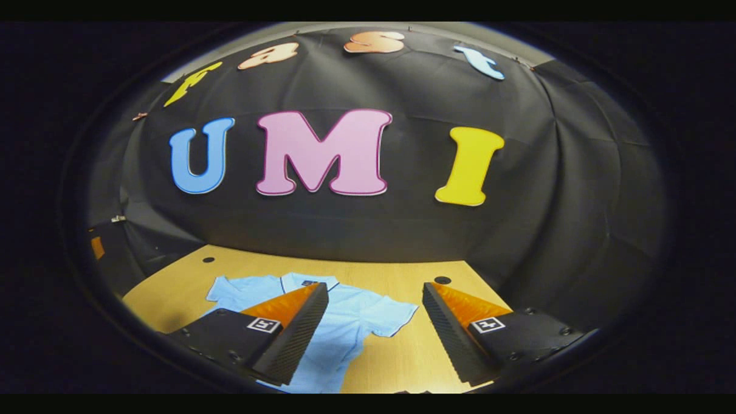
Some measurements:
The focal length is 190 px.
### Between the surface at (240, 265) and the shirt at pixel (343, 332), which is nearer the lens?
the shirt at pixel (343, 332)

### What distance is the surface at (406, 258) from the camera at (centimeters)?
64.6 cm

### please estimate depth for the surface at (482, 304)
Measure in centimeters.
8.4 cm

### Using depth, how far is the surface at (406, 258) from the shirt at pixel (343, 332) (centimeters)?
40.8 cm

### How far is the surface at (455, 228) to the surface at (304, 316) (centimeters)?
60.6 cm

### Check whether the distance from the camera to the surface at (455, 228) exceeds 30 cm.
yes

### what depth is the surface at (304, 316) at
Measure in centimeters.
8.5 cm

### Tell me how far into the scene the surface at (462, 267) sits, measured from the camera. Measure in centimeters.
62.3 cm

